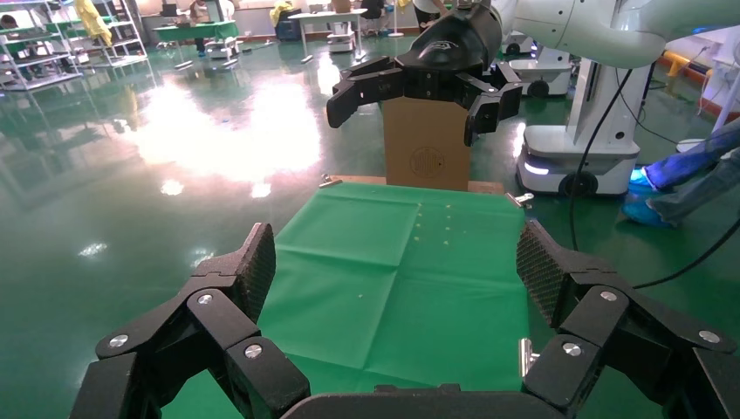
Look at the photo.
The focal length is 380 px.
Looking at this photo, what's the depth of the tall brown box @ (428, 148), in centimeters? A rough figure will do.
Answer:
Close to 188 cm.
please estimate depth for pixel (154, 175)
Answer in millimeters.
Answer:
Somewhere near 2887 mm.
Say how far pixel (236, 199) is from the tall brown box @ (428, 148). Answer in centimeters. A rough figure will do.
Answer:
The distance is about 141 cm.
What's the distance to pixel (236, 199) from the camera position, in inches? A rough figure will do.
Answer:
I'd estimate 102 in.
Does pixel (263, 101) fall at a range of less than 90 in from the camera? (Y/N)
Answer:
N.
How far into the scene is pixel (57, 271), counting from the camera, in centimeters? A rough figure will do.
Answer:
Approximately 203 cm.
